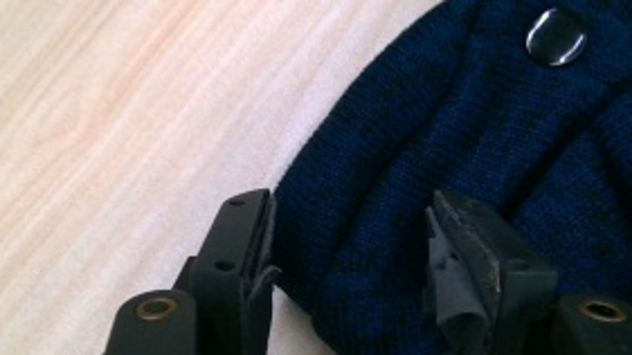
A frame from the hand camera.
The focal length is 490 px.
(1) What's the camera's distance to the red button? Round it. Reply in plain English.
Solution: I don't see a red button.
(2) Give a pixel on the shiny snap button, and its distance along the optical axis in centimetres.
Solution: (x=556, y=34), 11 centimetres
